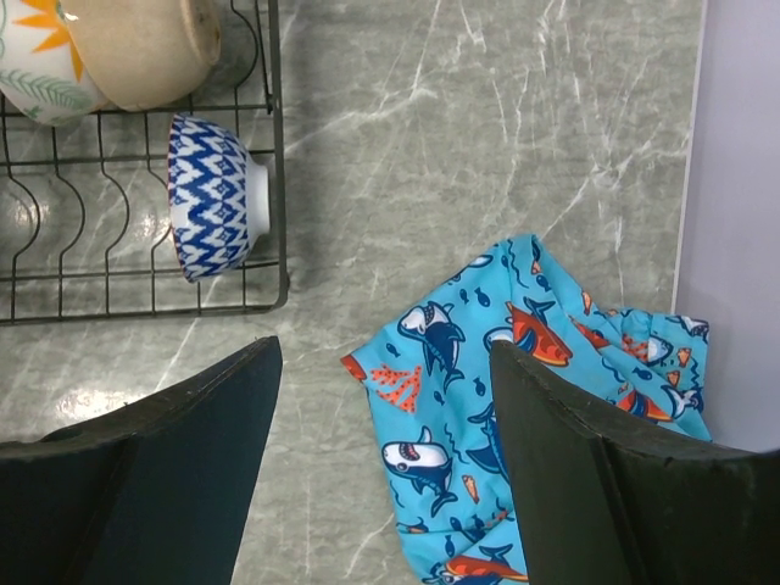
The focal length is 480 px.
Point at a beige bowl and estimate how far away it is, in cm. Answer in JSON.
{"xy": [148, 51], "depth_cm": 30.6}
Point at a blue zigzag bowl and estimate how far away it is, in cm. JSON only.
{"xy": [217, 188], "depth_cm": 29.5}
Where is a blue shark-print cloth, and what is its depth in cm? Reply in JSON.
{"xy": [423, 371], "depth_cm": 38.0}
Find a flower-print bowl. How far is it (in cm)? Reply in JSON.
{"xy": [46, 82], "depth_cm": 30.2}
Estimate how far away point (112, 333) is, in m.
0.40
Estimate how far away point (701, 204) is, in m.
0.44
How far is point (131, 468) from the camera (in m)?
0.07
